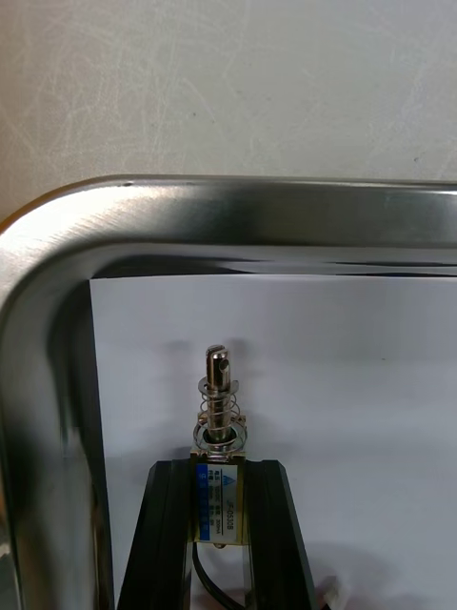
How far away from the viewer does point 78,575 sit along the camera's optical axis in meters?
0.105

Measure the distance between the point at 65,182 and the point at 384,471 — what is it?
125mm

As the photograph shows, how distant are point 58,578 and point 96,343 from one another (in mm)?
62

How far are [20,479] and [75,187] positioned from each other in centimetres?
6.4

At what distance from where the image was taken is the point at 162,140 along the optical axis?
0.093 m

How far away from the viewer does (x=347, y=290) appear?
0.102 m

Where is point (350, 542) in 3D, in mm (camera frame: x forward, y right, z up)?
(120, 43, -80)

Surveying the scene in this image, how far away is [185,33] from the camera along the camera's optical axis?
0.291ft

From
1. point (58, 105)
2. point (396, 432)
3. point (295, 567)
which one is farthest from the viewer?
point (396, 432)

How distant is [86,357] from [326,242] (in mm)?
67

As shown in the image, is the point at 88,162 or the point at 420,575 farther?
the point at 420,575

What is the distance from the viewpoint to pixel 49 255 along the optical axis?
0.226 feet

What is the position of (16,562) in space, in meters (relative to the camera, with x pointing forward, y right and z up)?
(0.082, -0.045, -0.059)

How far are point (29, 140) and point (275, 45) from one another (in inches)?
2.55

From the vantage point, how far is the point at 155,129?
93mm

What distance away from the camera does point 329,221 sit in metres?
0.069

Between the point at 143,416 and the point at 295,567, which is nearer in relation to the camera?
the point at 295,567

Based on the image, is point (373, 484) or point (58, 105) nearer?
point (58, 105)

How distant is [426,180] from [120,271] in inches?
3.30

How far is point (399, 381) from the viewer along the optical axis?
109mm

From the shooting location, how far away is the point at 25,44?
0.286ft

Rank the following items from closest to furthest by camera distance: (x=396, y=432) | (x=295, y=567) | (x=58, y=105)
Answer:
(x=295, y=567)
(x=58, y=105)
(x=396, y=432)

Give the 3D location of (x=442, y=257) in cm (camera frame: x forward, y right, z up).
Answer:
(7.8, 4.7, 0.8)
